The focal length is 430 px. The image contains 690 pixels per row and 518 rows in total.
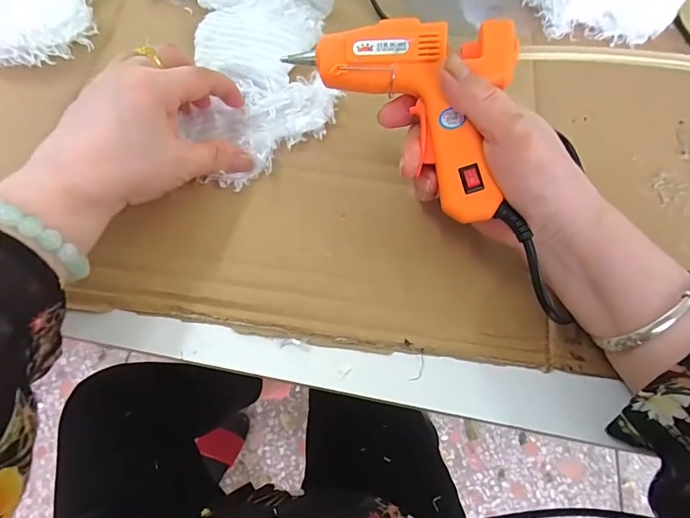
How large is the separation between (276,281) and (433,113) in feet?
0.454

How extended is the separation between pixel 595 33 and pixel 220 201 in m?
0.361

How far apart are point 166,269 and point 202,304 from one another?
0.112ft

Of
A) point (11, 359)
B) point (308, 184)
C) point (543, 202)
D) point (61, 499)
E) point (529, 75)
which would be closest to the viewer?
point (11, 359)

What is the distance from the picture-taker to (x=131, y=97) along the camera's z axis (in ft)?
0.775

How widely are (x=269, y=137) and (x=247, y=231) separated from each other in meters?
0.073

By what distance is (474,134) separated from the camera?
0.790 ft

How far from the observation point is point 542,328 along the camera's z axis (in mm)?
274

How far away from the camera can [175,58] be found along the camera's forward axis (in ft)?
0.908

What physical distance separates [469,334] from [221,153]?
0.651ft

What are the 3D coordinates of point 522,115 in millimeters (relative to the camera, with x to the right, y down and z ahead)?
(92, -74, 223)

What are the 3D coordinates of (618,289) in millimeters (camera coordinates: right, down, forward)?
(148, 17, 232)

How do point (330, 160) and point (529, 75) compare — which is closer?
point (330, 160)

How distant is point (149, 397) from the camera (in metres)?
0.484

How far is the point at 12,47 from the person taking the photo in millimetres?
307

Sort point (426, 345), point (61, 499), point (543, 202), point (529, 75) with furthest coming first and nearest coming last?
point (61, 499), point (529, 75), point (426, 345), point (543, 202)

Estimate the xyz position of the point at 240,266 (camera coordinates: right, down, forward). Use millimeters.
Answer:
(-67, 5, 273)

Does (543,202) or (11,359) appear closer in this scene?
(11,359)

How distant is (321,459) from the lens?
47.6cm

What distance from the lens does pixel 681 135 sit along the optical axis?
1.133 ft

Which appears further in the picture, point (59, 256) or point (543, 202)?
point (543, 202)

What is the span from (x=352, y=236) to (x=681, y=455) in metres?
0.214

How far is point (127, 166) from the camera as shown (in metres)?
0.231
